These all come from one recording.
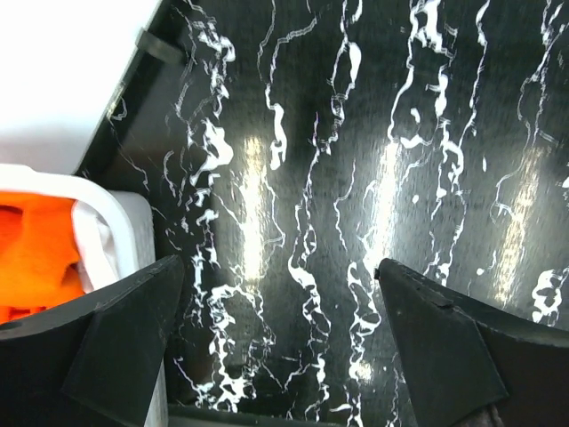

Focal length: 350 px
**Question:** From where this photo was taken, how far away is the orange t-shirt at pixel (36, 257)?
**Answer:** 19.9 cm

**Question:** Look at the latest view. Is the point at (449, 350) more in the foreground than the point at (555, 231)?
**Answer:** yes

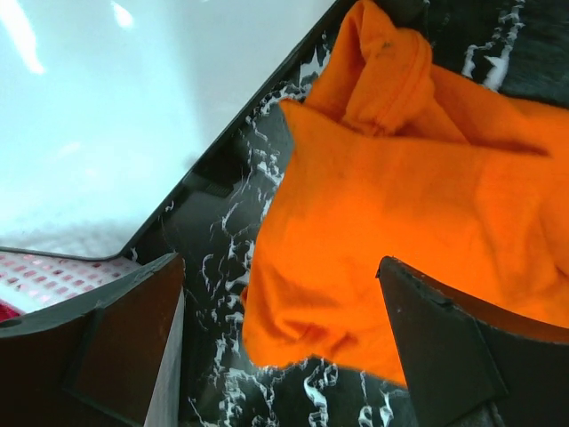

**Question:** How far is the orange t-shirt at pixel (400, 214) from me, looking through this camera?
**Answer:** 18.4 cm

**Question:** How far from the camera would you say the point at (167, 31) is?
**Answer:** 15.1 cm

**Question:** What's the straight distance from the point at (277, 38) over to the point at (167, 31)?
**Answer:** 5.1 cm

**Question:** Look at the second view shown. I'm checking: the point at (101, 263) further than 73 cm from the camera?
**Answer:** no

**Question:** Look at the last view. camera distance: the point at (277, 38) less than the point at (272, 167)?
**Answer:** yes

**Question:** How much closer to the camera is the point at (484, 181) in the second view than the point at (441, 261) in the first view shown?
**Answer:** 12.9 cm

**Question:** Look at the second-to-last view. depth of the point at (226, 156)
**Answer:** 29.8 cm

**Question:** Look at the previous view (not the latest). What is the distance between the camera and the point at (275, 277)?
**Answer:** 32.8 cm

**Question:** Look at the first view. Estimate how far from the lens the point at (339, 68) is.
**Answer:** 26.9 cm

